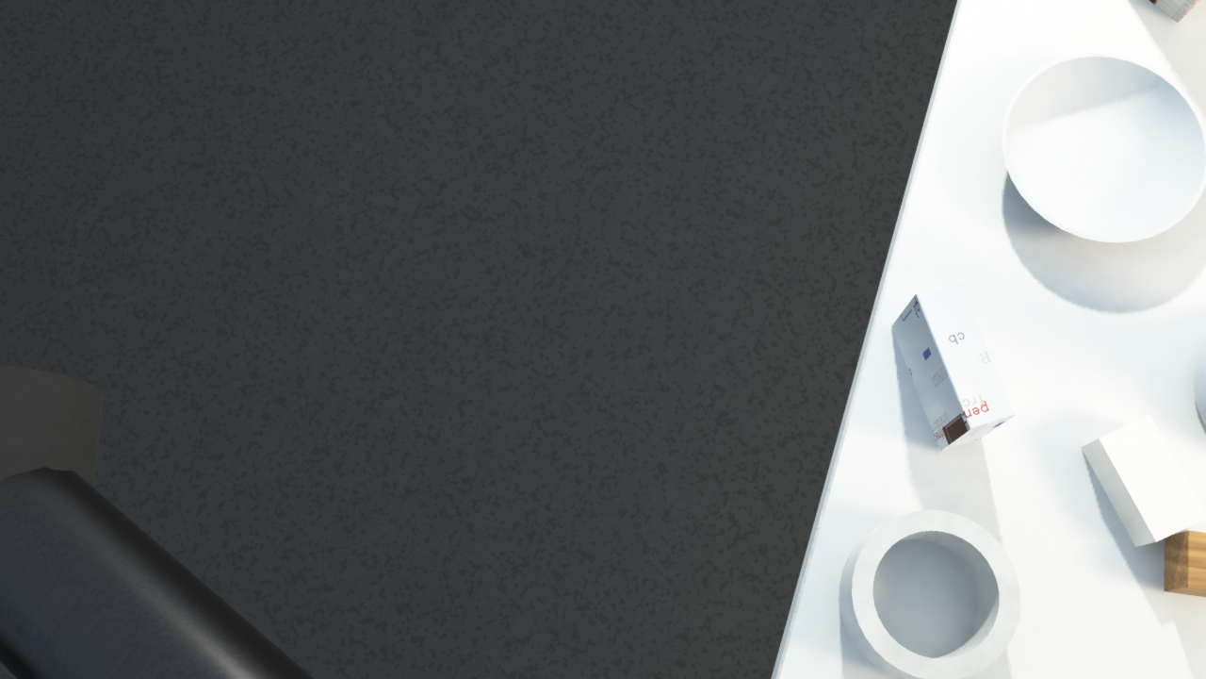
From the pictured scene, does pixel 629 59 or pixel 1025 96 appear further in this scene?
pixel 629 59

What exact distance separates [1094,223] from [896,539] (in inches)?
10.70

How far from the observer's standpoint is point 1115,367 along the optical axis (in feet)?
2.707

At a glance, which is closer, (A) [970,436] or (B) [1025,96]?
(A) [970,436]

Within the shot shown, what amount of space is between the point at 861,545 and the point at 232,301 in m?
1.314

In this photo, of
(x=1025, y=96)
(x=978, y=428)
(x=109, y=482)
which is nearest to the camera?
(x=978, y=428)

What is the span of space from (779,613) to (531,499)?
38.4 centimetres

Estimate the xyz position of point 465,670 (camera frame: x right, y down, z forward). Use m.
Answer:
(-0.190, 0.458, 1.698)

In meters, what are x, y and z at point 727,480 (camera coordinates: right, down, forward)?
(0.179, 0.202, 1.760)

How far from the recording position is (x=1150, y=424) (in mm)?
782

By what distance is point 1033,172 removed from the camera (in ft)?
2.811

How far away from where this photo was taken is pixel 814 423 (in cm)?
178.0

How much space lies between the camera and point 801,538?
1737mm

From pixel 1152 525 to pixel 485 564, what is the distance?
3.657 ft

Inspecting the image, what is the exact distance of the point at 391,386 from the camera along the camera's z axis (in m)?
1.808

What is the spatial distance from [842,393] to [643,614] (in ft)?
1.413

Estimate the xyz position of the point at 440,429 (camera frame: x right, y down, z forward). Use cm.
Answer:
(-23.7, 13.1, 178.9)

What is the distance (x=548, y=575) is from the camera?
1.730 metres

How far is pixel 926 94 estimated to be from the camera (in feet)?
6.282

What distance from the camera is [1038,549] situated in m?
0.794

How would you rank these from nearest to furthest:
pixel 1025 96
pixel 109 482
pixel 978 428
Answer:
pixel 978 428 < pixel 1025 96 < pixel 109 482

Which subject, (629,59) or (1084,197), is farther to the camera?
(629,59)

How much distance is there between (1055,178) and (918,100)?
1100 millimetres
